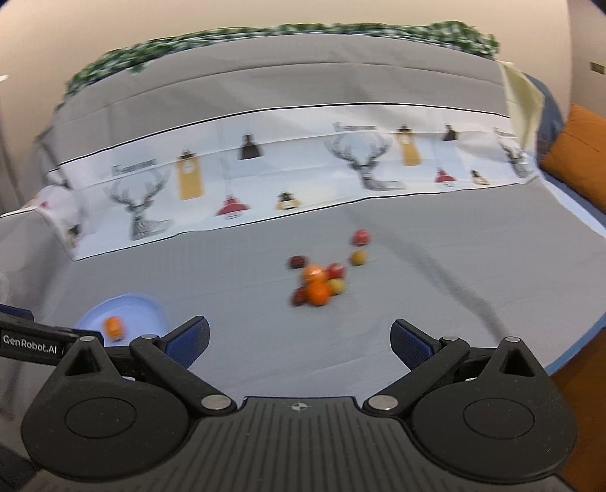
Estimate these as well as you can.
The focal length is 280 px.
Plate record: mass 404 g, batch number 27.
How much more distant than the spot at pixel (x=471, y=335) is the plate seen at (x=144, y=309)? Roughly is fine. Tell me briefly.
I'd say 7 cm.
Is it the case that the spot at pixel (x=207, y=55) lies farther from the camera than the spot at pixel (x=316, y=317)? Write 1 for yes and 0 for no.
1
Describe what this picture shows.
A two-fingered black robot gripper faces a grey-covered surface with a cluster of small red, orange and yellow fruit-like items, a light blue plate holding an orange item, and a white cloth strip printed with deer and lamps behind them.
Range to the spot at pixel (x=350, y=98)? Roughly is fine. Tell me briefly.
Around 67 cm.
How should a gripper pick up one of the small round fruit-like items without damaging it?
Close the fingers slowly around its middle and use only a light grip so it isn't squashed or sent rolling.
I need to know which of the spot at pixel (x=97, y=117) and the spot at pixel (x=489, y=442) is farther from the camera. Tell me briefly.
It's the spot at pixel (x=97, y=117).
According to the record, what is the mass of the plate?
The plate's mass is 404 g.
